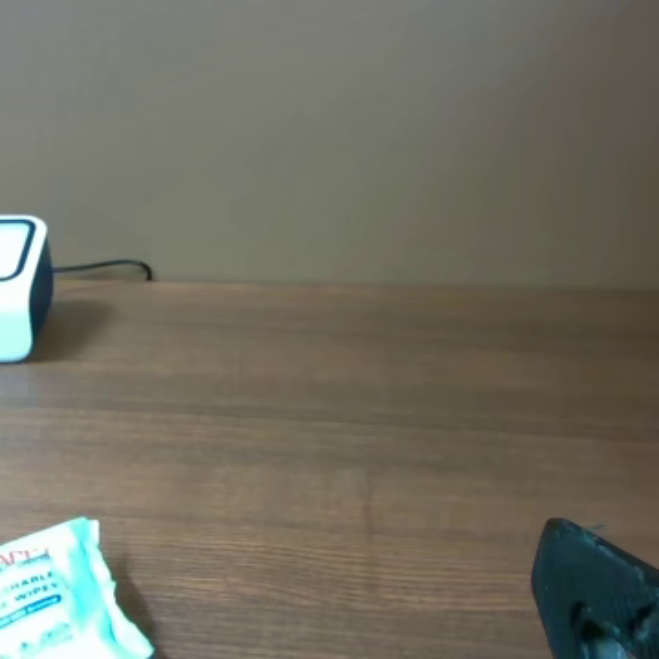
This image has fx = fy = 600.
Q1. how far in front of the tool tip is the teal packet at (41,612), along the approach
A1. 10.2 centimeters or so.

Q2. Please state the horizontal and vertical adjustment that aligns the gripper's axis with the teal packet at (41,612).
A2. It's 8.7 centimeters left and 14.0 centimeters down.

